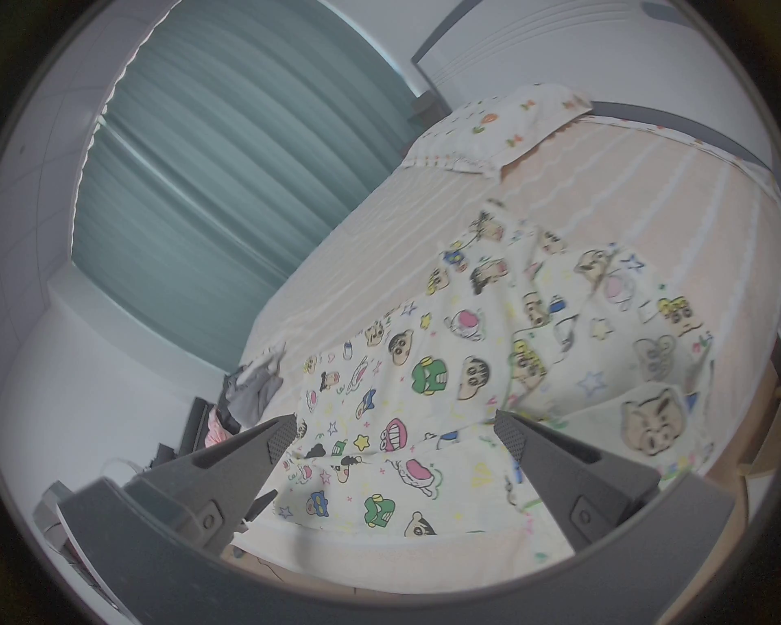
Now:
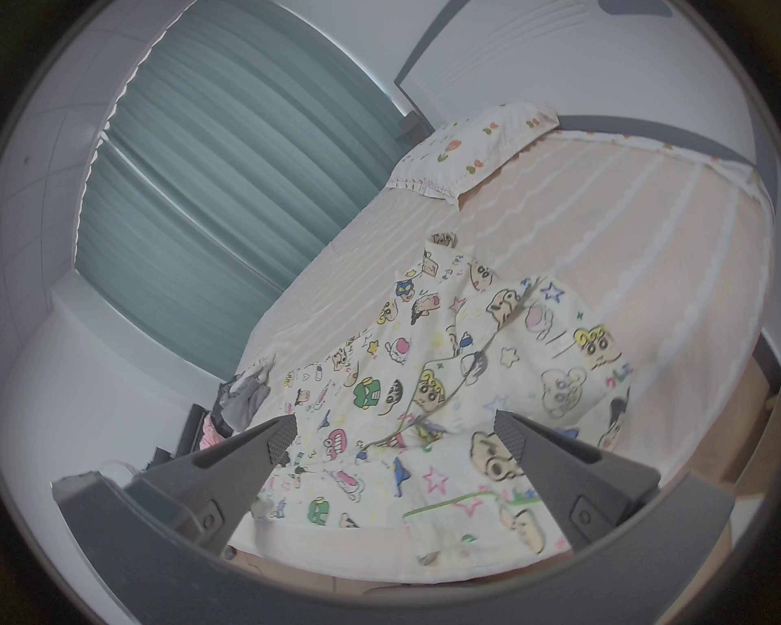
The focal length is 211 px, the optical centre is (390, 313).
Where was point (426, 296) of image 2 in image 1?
[490, 262]
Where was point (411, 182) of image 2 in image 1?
[434, 158]
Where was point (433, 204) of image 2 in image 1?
[465, 178]
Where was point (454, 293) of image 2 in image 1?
[528, 255]
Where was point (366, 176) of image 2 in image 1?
[376, 158]
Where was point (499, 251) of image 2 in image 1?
[560, 222]
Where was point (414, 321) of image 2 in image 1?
[479, 290]
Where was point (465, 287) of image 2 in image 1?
[535, 251]
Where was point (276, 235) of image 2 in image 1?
[281, 219]
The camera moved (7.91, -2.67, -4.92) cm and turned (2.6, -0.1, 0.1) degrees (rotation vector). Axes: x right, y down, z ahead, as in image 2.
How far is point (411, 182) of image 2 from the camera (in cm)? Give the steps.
In image 1: (434, 158)
Lens distortion: too large to triangulate
Depth by eye ≈ 73.6 cm
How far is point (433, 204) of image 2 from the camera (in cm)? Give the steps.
In image 1: (465, 178)
Lens distortion: too large to triangulate
Depth by eye ≈ 54.1 cm
